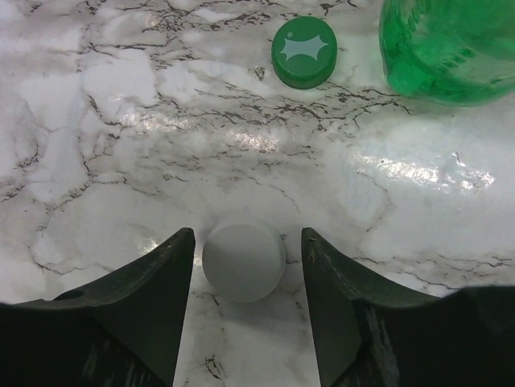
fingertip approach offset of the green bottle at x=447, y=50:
1.1 centimeters
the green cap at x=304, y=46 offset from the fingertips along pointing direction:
5.7 centimeters
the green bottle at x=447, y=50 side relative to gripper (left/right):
right
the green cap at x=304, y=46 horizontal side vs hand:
right
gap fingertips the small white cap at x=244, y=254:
0.9 centimeters
